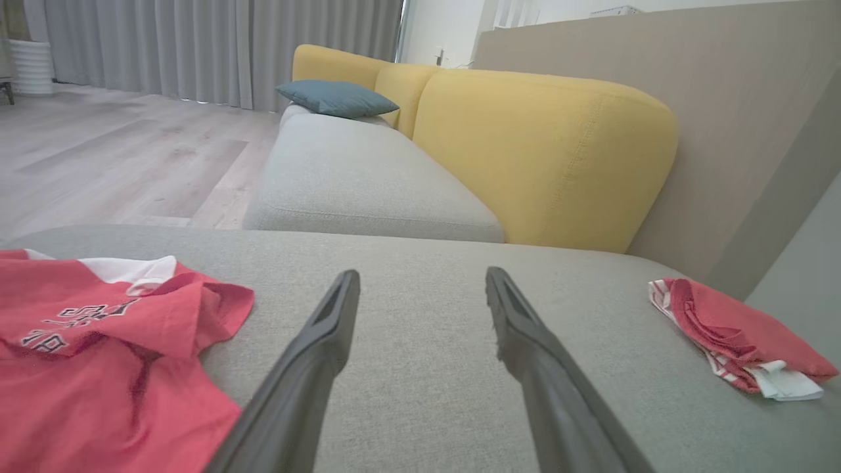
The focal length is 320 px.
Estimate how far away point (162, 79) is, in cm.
286.4
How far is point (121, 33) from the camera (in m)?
2.605
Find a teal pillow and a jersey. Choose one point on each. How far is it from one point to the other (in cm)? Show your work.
Teal pillow: at (336, 97), depth ≈ 155.7 cm
Jersey: at (98, 355), depth ≈ 18.0 cm
Offset across the image ≈ 84.1 cm
Depth offset = 155.7 - 18.0 = 137.7 cm
Distance = √(offset across the image² + depth offset²) = √(84.1² + 137.7²) = 161.4 cm
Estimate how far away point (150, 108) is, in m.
2.417
